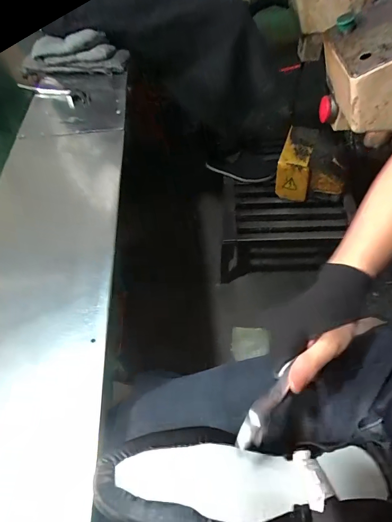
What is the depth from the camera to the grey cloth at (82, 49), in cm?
83.4
